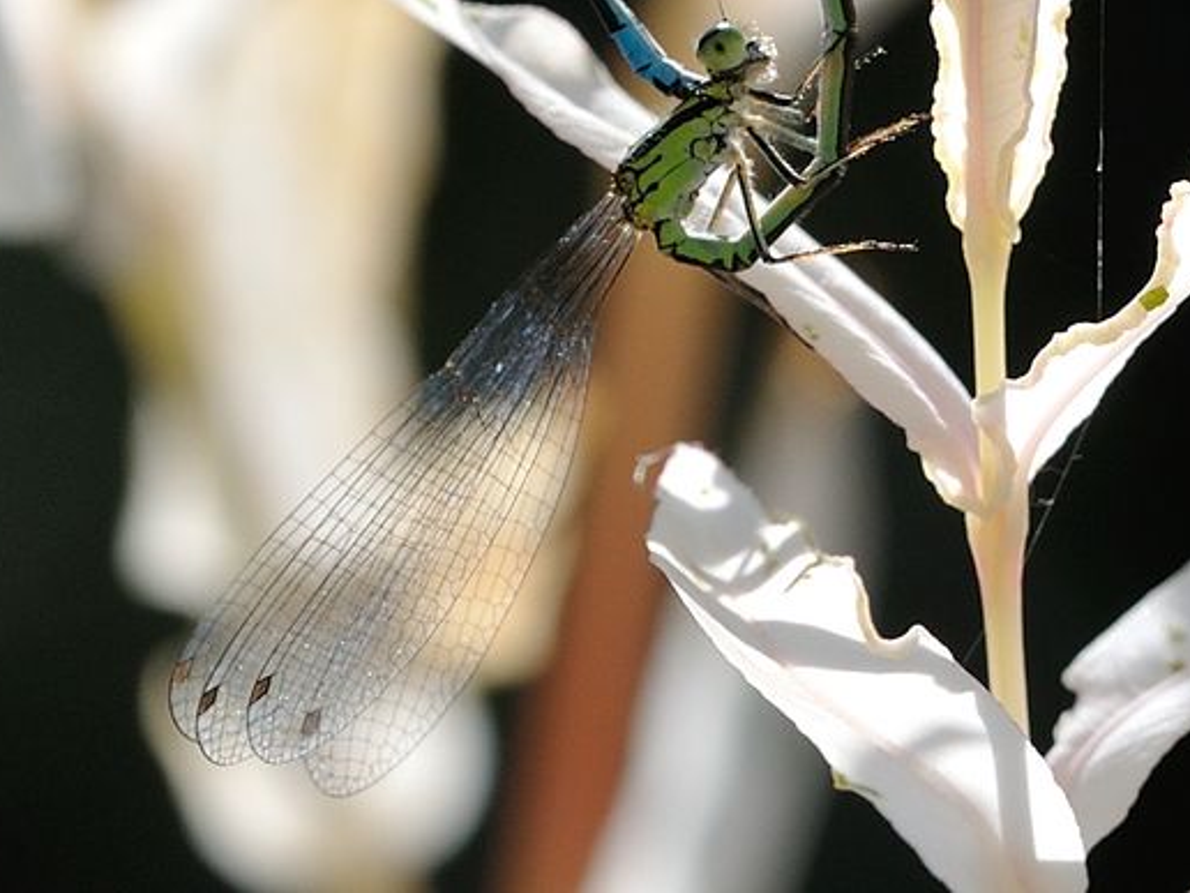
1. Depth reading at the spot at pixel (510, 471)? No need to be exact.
Approximately 0.13 m
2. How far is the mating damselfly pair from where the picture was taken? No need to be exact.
Approximately 0.12 m
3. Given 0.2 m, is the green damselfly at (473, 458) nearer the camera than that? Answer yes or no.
Yes
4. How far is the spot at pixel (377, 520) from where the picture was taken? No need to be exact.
Approximately 0.12 m
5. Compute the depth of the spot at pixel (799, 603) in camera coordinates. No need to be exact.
Approximately 0.09 m
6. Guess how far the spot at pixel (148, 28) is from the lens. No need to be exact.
Approximately 0.11 m
